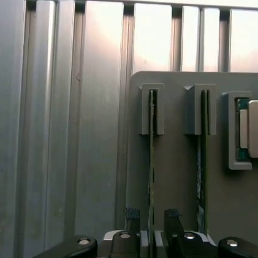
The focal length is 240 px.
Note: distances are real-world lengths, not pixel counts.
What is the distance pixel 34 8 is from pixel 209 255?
0.696 ft

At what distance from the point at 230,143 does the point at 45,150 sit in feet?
0.468

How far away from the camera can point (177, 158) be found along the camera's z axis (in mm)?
185

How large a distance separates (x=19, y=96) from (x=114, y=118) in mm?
78

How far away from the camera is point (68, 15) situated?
0.644ft

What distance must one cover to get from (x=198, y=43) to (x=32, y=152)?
0.527ft

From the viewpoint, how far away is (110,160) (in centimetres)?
19.2

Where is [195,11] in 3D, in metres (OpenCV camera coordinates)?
(0.055, -0.097, 0.195)

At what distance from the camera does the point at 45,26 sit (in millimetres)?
197

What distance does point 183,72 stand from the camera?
18.8 cm

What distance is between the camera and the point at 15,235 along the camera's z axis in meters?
0.193

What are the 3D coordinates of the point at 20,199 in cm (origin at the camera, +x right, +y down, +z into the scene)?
(-8.5, 5.6, 19.4)

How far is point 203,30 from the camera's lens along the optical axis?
0.195m

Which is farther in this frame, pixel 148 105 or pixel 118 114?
pixel 118 114

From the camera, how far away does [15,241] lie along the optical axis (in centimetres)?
19.3

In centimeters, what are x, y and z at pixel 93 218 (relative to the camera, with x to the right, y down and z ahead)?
(-2.7, 7.0, 19.1)

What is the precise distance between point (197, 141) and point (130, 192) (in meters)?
0.065

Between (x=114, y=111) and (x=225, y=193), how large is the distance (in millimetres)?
108

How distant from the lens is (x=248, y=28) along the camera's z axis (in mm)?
194

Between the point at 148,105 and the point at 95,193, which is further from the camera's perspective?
the point at 95,193
